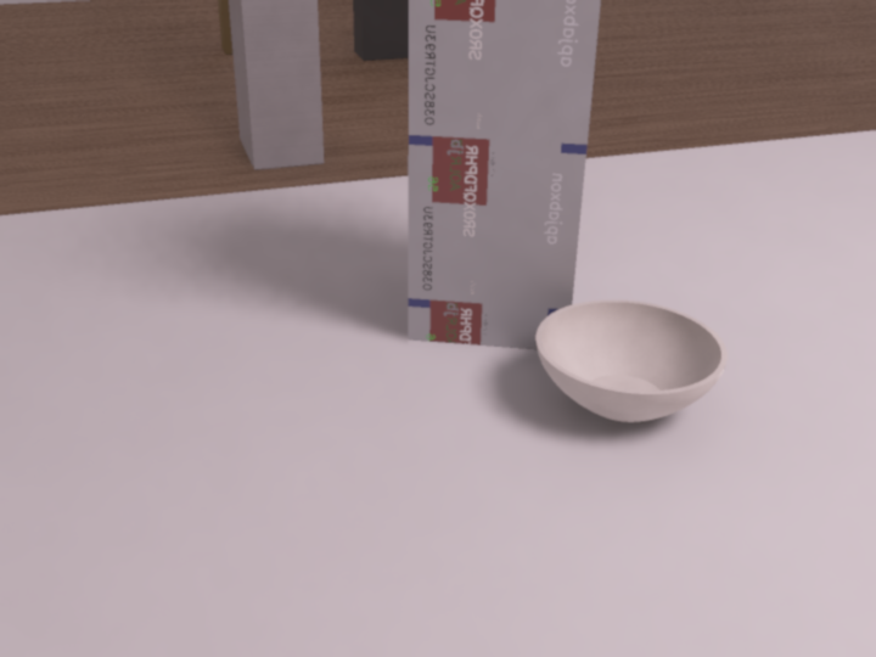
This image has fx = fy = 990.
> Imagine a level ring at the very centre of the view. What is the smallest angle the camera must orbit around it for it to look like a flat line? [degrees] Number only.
29
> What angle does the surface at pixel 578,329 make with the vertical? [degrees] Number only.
31
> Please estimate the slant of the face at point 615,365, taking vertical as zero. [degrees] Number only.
51
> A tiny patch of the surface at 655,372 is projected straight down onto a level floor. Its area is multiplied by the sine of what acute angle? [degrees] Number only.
51
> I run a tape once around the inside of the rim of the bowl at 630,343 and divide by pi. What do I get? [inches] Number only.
3.9
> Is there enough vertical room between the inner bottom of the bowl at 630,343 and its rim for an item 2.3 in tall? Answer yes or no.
no
